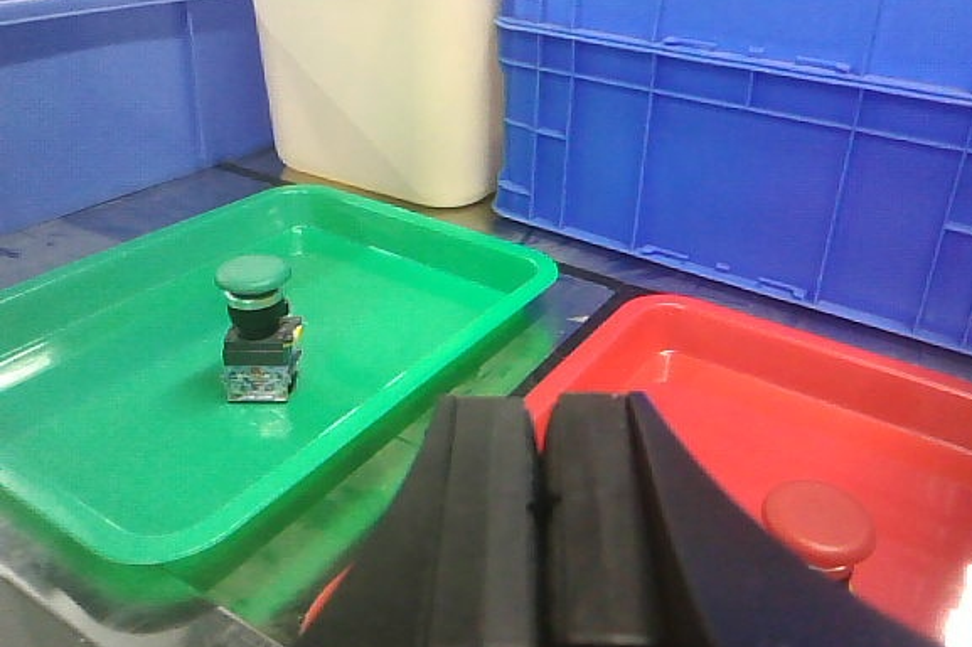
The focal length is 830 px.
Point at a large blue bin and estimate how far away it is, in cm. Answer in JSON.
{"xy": [132, 85], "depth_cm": 68.2}
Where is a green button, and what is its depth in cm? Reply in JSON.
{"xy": [245, 273], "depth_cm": 43.1}
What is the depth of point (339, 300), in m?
0.561
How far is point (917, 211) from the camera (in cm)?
51.8
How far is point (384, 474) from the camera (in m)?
0.411
